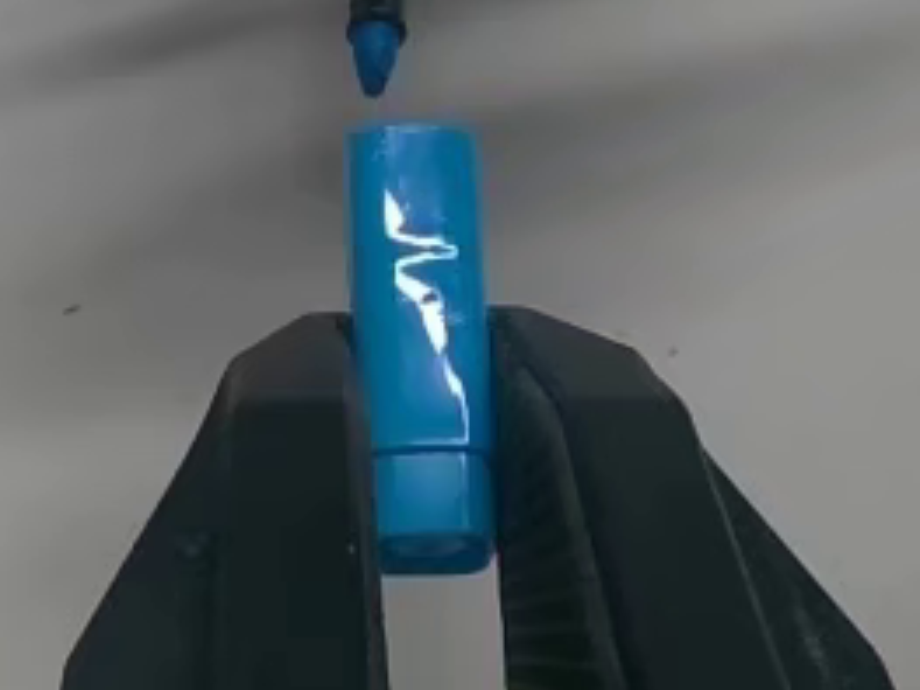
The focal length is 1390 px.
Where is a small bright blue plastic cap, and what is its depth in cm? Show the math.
Position in the image: (421, 352)
Edge pixels: (412, 122), (430, 574)
Span in pixels = sqrt((430 - 412)^2 + (574 - 122)^2) = 452 px
Real span ≈ 3.3 cm
Depth = focal length * real span / span in pixels = 1390 * 3.3 / 452 = 10.1 cm
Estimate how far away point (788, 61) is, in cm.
18.0
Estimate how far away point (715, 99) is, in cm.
18.1
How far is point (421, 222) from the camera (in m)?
0.10
